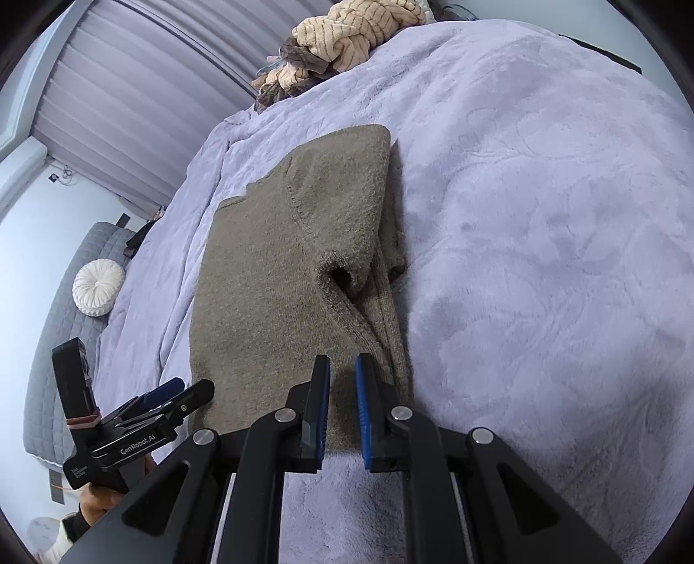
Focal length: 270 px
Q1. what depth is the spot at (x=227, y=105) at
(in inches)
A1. around 51.3 in

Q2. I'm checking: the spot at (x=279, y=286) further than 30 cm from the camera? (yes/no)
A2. no

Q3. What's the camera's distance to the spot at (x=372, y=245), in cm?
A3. around 13.8 cm

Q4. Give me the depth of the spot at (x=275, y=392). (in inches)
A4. around 5.8 in

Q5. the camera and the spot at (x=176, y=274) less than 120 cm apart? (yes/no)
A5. yes

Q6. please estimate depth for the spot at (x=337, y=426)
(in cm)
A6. around 11.8 cm

